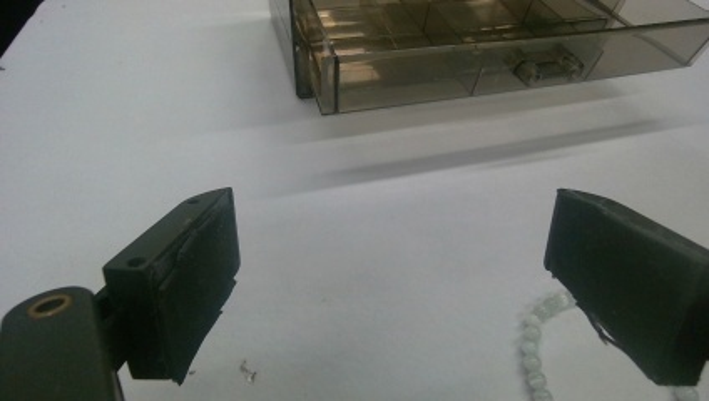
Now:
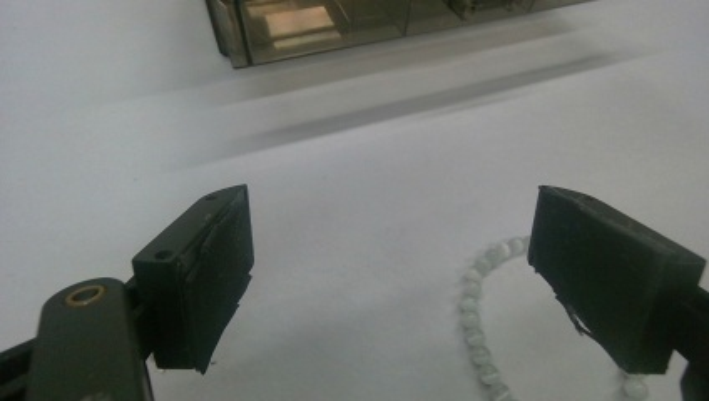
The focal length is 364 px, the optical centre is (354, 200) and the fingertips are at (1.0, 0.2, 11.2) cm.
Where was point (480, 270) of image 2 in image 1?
[540, 317]
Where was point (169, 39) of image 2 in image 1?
[250, 80]
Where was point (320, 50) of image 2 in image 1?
[395, 104]
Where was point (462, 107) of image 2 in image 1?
[518, 162]
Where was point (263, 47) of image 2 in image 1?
[347, 98]
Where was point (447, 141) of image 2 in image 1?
[504, 192]
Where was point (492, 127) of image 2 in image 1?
[547, 183]
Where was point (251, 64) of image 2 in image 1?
[337, 112]
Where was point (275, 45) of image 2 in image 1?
[359, 98]
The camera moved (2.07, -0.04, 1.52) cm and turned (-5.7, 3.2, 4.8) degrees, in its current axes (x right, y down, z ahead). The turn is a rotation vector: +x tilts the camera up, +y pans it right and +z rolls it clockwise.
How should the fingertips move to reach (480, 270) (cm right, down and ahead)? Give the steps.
Same point in image 1: (540, 317)
Lens distortion: small
Without the rotation = (540, 317) rotated by (5.7, -3.2, -4.8) degrees = (518, 261)
Shift in x = 518 - 480 = 38 px
Pixels from centre = 518 - 354 = 164 px
Depth = (focal length · move right - pixels from centre · move ahead) / shift = (364 · 2.07 - 164 · 1.52) / 38 = (753.48 - 249.28) / 38 = 504.2 / 38 = 13.3 cm
Right of the camera = (x - centre x) · depth / focal length = (480 - 354) · 13.3 / 364 = 4.6 cm
Down from the camera = (y - centre y) · depth / focal length = (270 - 200) · 13.3 / 364 = 2.6 cm
From the fingertips = (right, down, depth) - fingertips = (4.6, 2.6, 13.3) - (1.0, 0.2, 11.2) = (3.6, 2.4, 2.1) cm
If I closed now, would that point be between the fingertips? no
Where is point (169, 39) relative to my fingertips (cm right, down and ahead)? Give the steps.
Same point in image 1: (250, 80)
Lens distortion: small
Without the rotation = (250, 80) rotated by (5.7, -3.2, -4.8) degrees = (211, 46)
Shift in x = 211 - 169 = 42 px
Pixels from centre = 211 - 354 = -143 px
Depth = (focal length · move right - pixels from centre · move ahead) / shift = (364 · 2.07 - (-143) · 1.52) / 42 = (753.48 - (-217.36)) / 42 = 970.84 / 42 = 23.1 cm
Right of the camera ≈ -11.9 cm
Down from the camera ≈ -10.4 cm
From the fingertips = (right, down, depth) - fingertips = (-11.9, -10.4, 23.1) - (1.0, 0.2, 11.2) = (-12.9, -10.6, 11.9) cm
If I closed now, would that point be between the fingertips? no
